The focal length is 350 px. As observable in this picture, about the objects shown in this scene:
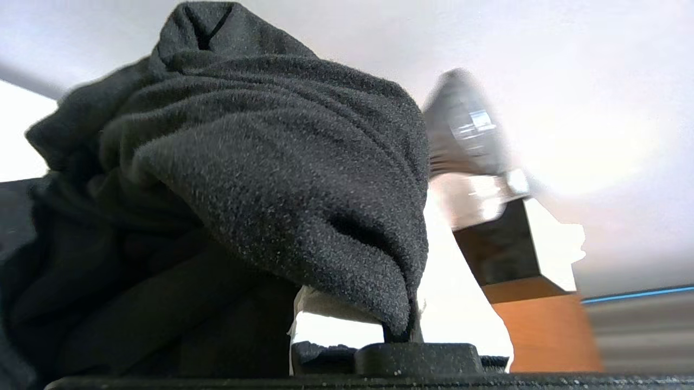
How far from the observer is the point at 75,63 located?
364mm

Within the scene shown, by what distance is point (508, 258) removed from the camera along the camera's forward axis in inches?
21.67

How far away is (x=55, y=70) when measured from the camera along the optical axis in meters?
0.37

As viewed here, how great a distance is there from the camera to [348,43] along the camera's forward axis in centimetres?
36.9

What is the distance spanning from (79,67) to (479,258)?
0.61 m

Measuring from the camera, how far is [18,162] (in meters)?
0.35

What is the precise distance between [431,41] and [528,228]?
329mm

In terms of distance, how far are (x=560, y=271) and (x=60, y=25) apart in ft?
2.37

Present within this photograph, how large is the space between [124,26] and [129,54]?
3.6cm

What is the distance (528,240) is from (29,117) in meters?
0.66

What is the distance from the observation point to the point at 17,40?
0.34m

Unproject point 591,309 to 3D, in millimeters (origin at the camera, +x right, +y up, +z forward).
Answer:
(929, -425, 1320)

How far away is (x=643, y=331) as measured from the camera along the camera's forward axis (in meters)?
1.21

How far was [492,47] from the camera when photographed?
1.225 ft

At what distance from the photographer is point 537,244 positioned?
0.53 metres

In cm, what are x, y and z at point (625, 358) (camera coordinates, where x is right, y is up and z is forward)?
(99.7, -57.7, 123.8)

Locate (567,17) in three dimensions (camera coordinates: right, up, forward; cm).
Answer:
(21.8, 18.0, 34.2)

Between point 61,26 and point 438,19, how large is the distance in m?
0.36
